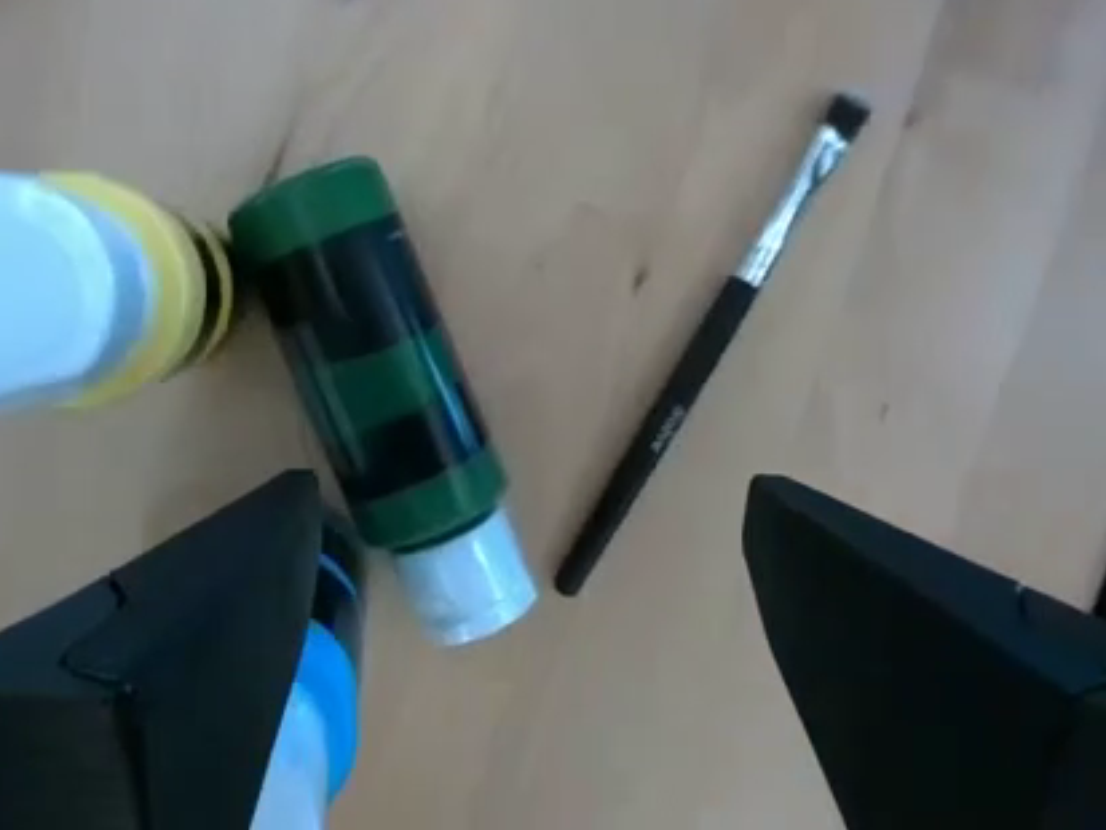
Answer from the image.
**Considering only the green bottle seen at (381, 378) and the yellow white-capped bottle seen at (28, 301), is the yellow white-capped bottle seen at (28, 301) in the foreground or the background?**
the foreground

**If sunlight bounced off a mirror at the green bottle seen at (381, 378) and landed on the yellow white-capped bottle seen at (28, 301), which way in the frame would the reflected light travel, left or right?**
left

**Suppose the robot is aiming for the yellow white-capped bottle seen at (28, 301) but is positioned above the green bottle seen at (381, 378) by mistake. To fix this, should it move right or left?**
left

